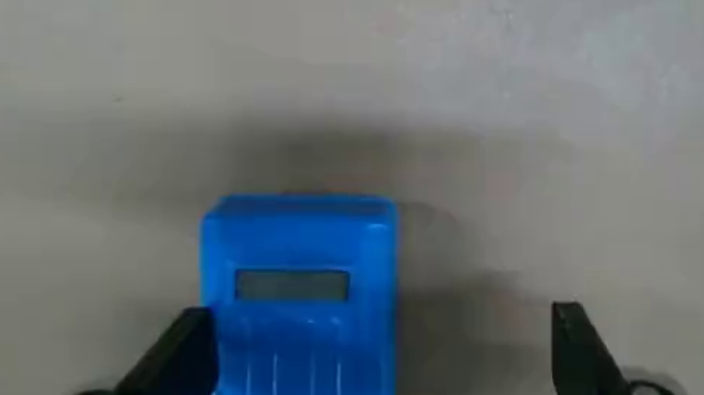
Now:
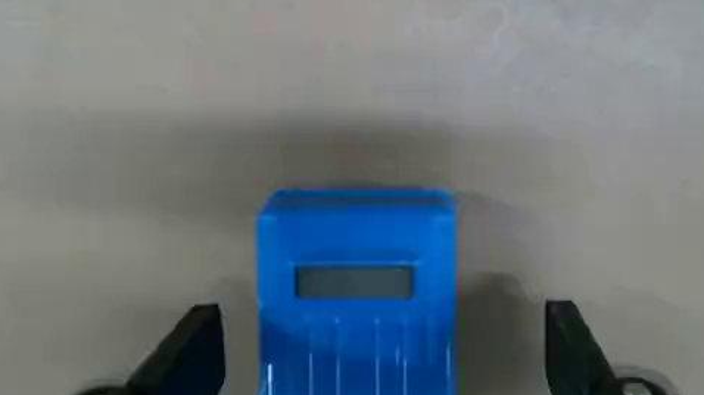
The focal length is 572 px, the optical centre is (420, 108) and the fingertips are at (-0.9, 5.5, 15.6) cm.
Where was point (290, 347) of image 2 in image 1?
[229, 347]
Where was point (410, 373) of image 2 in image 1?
[344, 375]
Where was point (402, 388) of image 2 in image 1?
[337, 390]
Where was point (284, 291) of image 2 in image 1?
[225, 292]
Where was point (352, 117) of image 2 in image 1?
[303, 123]
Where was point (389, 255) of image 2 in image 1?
[325, 261]
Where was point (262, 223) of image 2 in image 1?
[207, 226]
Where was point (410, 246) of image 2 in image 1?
[345, 253]
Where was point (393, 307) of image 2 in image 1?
[329, 310]
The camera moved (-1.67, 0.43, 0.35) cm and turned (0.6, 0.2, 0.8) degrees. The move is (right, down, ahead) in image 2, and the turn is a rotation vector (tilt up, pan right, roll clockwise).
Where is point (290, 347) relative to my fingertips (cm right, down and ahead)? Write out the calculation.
Match in image 1: (229, 347)
Lens distortion: small
Corrected for the turn = (229, 347) rotated by (-0.6, -0.2, -0.8) degrees = (229, 357)
Disparity in x = 229 - 290 = -61 px
Pixels from centre = 229 - 420 = -191 px
Depth = (focal length * move right - pixels from centre * move ahead) / disparity = (572 * (-1.67) - (-191) * 0.35) / (-61) = (-955.24 - (-66.85)) / (-61) = -888.39 / (-61) = 14.6 cm
Right of the camera = (x - centre x) * depth / focal length = (290 - 420) * 14.6 / 572 = -3.3 cm
Down from the camera = (y - centre y) * depth / focal length = (347 - 108) * 14.6 / 572 = 6.1 cm
Offset = (right, down, depth) - fingertips = (-3.3, 6.1, 14.6) - (-0.9, 5.5, 15.6) = (-2.4, 0.6, -1.0) cm
Between the fingers? maybe
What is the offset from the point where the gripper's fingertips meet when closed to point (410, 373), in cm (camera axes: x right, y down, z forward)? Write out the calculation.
Match in image 1: (344, 375)
Lens distortion: small
Corrected for the turn = (344, 375) rotated by (-0.6, -0.2, -0.8) degrees = (345, 384)
Disparity in x = 345 - 410 = -65 px
Pixels from centre = 345 - 420 = -75 px
Depth = (focal length * move right - pixels from centre * move ahead) / disparity = (572 * (-1.67) - (-75) * 0.35) / (-65) = (-955.24 - (-26.25)) / (-65) = -928.99 / (-65) = 14.3 cm
Right of the camera = (x - centre x) * depth / focal length = (410 - 420) * 14.3 / 572 = -0.2 cm
Down from the camera = (y - centre y) * depth / focal length = (373 - 108) * 14.3 / 572 = 6.6 cm
Offset = (right, down, depth) - fingertips = (-0.2, 6.6, 14.3) - (-0.9, 5.5, 15.6) = (0.7, 1.1, -1.3) cm
Between the fingers? maybe
